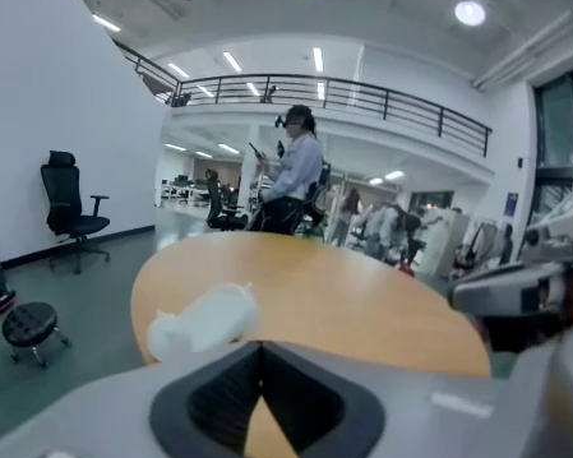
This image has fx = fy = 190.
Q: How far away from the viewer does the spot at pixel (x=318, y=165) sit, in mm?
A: around 1145 mm
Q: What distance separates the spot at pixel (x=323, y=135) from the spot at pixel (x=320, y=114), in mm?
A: around 441 mm
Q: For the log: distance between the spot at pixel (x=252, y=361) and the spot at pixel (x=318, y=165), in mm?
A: around 1169 mm
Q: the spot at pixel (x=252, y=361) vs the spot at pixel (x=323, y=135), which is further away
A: the spot at pixel (x=323, y=135)
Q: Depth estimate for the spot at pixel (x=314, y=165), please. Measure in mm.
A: around 1125 mm
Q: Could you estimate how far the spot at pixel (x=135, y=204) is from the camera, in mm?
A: around 2169 mm
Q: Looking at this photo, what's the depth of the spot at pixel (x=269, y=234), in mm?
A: around 1006 mm
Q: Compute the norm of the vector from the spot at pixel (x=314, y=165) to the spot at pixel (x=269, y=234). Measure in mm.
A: around 487 mm
